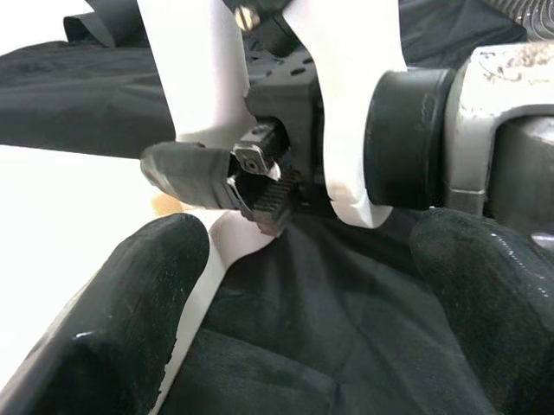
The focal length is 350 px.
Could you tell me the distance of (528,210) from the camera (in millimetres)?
83

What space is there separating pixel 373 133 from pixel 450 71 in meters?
0.03

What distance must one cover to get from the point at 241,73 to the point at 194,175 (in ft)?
0.18

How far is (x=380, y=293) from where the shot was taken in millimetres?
168

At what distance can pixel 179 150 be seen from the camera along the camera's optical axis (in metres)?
0.13

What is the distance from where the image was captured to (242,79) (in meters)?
0.15

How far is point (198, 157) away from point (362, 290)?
10.2cm

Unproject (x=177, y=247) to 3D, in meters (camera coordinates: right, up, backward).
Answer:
(-0.023, -0.009, -0.079)

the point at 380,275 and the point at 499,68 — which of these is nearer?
the point at 499,68

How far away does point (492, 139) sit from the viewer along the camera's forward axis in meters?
0.08

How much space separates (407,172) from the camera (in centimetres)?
9.7

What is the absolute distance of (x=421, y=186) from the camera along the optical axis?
0.10m

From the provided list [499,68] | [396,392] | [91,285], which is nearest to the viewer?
[91,285]

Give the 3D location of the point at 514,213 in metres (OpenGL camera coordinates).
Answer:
(0.059, -0.001, -0.086)

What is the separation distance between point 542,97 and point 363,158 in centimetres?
4.3

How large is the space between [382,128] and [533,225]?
44 millimetres

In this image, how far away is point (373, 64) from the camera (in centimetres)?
9.8

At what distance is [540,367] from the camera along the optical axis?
0.06 m

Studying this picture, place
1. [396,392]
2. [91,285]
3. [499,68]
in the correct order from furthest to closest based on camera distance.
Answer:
[396,392] > [499,68] > [91,285]

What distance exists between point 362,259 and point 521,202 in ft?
0.34

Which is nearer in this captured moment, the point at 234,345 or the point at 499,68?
the point at 499,68

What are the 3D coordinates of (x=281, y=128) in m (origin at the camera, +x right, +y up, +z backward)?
(0.001, 0.026, -0.113)

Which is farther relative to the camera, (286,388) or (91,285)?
(286,388)
